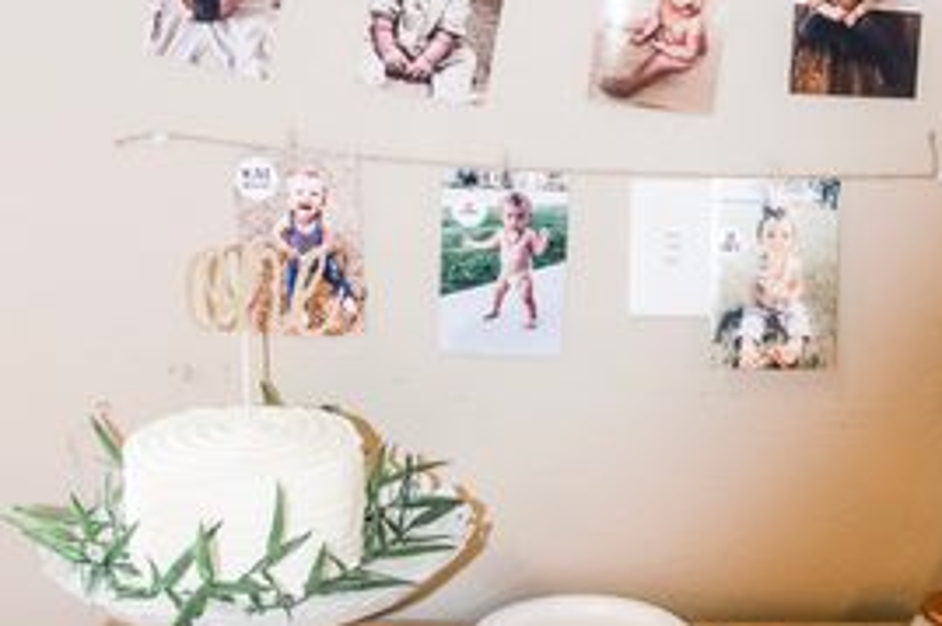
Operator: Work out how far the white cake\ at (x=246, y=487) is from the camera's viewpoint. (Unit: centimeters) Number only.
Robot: 108.2
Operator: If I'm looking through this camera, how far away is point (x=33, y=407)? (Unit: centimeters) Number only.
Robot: 134.6
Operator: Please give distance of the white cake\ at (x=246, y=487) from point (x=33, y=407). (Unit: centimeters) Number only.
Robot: 35.2
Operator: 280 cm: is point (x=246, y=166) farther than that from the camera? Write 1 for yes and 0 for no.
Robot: 0
